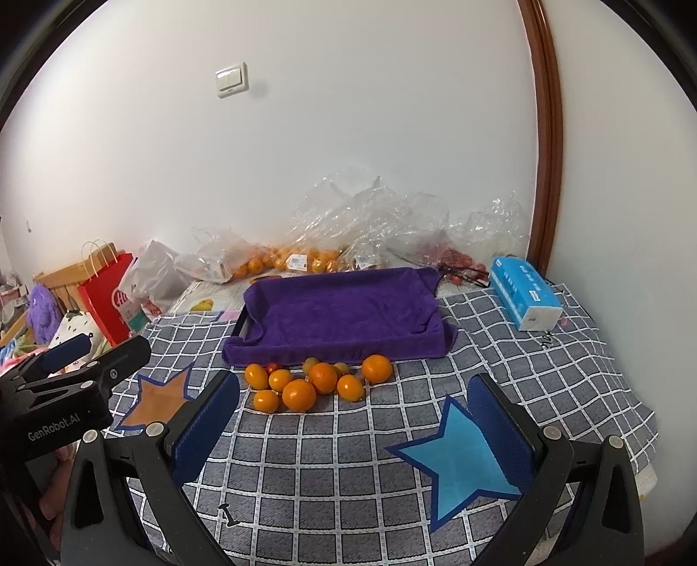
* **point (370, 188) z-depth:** 24.0 in
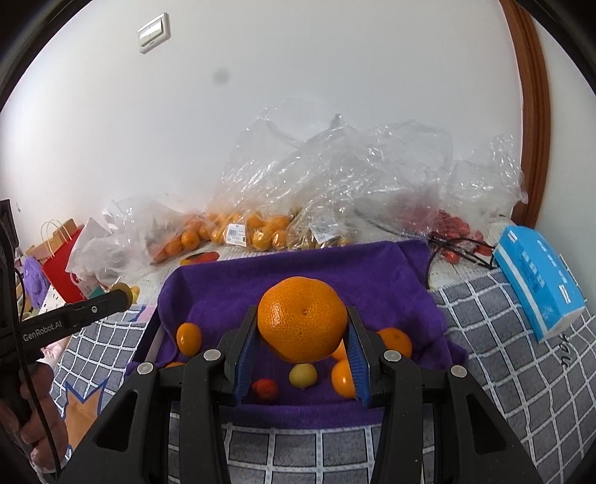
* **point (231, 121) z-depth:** 14.5 in
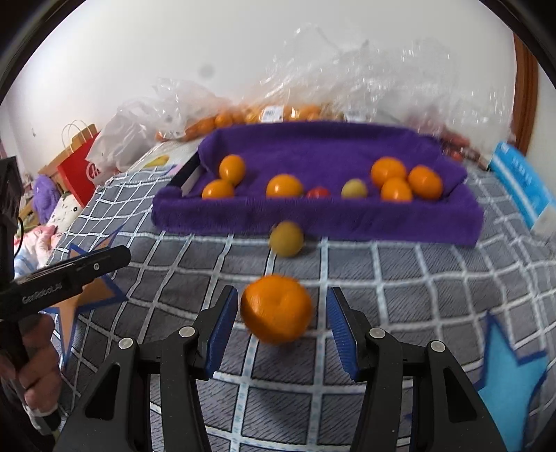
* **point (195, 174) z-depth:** 10.2 in
